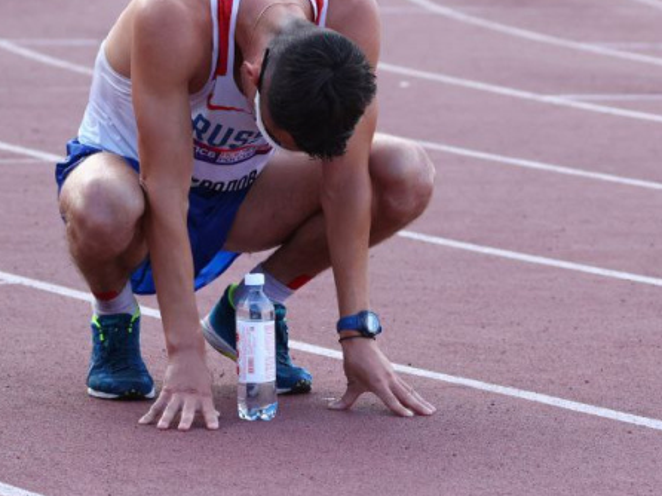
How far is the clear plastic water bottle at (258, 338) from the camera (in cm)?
562.9
